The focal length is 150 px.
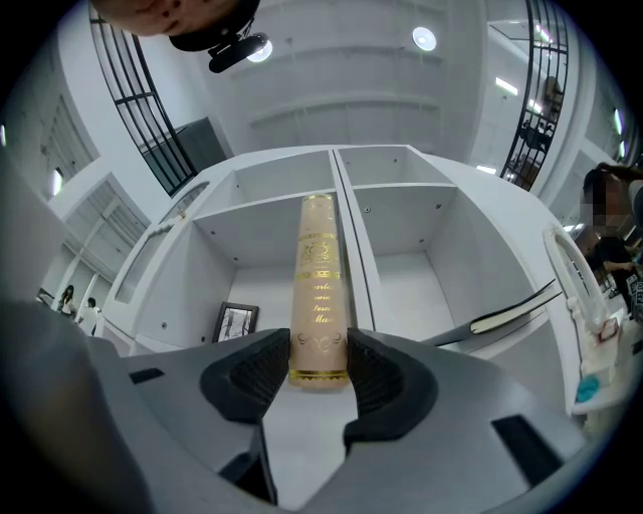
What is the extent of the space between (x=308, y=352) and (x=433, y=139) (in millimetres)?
5527

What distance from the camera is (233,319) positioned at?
1.239ft

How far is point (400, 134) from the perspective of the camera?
3168mm

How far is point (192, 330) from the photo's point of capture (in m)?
0.291

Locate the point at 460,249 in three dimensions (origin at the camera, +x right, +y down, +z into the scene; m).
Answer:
(0.337, -0.013, 0.290)

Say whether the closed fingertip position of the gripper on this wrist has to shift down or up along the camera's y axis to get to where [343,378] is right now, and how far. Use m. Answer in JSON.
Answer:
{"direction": "down", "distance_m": 0.034}

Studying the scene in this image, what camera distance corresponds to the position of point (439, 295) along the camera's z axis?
1.188 feet

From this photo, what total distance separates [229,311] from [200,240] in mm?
222

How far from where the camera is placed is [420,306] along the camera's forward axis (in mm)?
357

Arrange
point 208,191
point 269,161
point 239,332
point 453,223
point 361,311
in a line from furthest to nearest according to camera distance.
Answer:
point 269,161, point 208,191, point 239,332, point 453,223, point 361,311

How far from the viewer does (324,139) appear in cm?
339.8

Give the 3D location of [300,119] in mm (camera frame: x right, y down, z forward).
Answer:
(-504, -3352, 3015)

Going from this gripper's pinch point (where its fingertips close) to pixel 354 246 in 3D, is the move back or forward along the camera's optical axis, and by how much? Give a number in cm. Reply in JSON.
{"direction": "forward", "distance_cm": 9.9}

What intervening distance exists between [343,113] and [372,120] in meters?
0.763

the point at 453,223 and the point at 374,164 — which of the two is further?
the point at 374,164

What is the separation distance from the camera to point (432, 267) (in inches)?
16.36

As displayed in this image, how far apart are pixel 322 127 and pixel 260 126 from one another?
1.585 metres

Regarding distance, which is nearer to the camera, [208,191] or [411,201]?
[411,201]

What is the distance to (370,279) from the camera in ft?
0.565

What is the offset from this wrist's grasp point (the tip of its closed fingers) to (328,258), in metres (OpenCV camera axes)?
(0.013, -0.050, 0.024)

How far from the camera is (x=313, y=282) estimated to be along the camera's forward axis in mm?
118

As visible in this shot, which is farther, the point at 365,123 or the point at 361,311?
the point at 365,123

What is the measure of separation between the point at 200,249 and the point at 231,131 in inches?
144.98

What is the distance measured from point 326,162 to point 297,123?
12.900 ft

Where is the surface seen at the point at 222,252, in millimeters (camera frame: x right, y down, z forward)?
(-325, -7, 449)

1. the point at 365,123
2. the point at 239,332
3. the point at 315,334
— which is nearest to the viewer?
the point at 315,334

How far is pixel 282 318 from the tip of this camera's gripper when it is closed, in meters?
0.331
